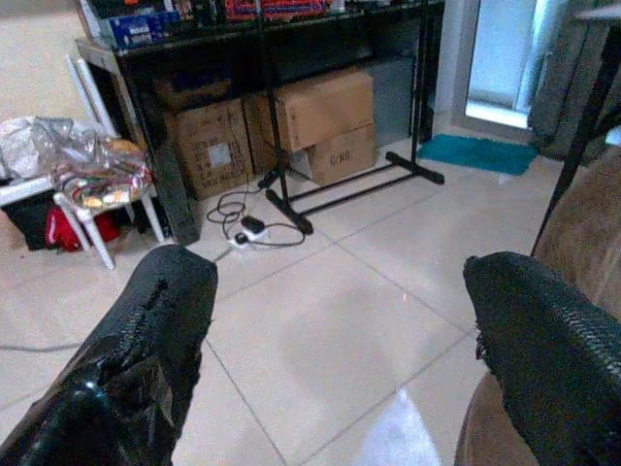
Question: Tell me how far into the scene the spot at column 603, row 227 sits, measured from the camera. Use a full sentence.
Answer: The estimated depth of the spot at column 603, row 227 from the camera is 0.39 meters.

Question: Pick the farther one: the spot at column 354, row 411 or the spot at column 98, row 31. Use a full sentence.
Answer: Measured from the camera, the farther of the spot at column 354, row 411 and the spot at column 98, row 31 is the spot at column 98, row 31.

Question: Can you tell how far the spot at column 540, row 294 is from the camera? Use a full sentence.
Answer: The spot at column 540, row 294 sits 0.07 meters from the camera.

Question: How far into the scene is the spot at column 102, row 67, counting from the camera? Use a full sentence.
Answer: The distance between the camera and the spot at column 102, row 67 comes out to 1.24 meters.

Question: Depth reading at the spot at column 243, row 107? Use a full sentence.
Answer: Looking through the camera, the spot at column 243, row 107 is about 1.56 meters away.

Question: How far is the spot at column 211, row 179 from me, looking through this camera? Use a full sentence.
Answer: The z-distance from the camera to the spot at column 211, row 179 is 1.61 meters.

